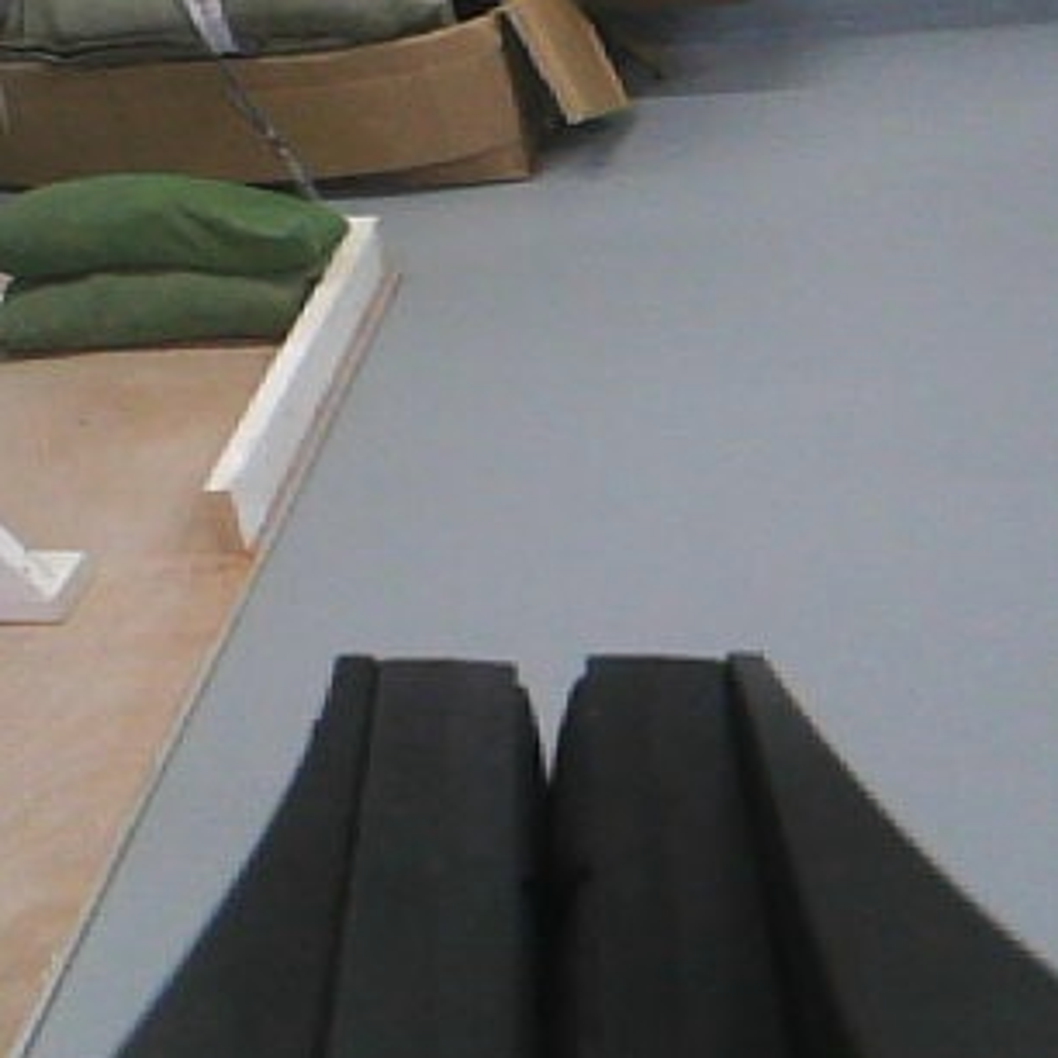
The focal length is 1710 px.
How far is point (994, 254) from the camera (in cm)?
216.3
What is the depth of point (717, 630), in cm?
156.0
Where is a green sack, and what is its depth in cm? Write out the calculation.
Location: (146, 219)
Endpoints: (152, 173), (154, 267)
Apparent span = sqrt((154 - 152)**2 + (267 - 173)**2) = 94 px
Physical span ~ 11.9 cm
Depth = focal length * physical span / apparent span = 1710 * 11.9 / 94 = 216.5 cm
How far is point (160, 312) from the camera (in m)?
2.137
